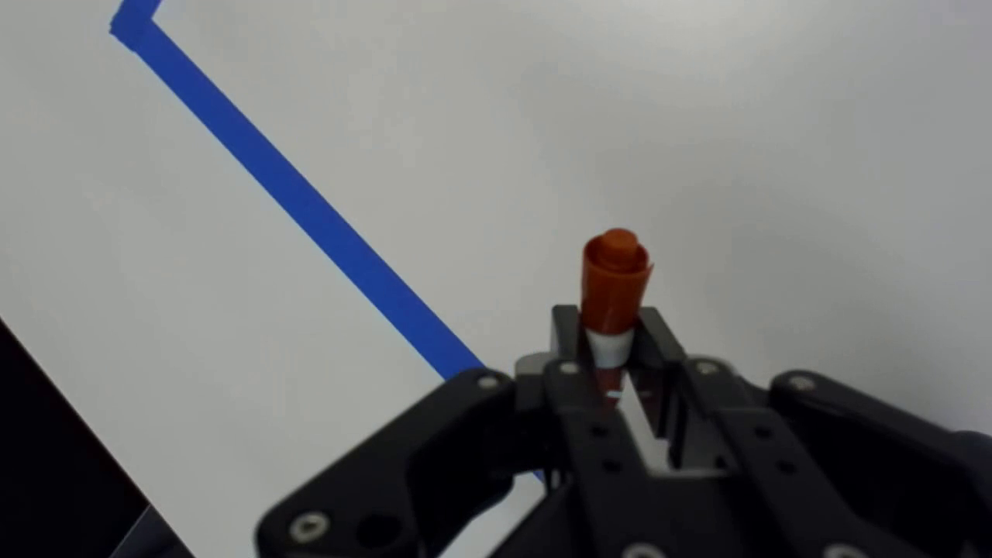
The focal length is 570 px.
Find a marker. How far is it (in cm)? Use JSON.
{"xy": [618, 268], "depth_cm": 14.1}
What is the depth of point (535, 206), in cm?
28.7
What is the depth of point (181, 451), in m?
0.392
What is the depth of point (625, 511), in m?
0.077
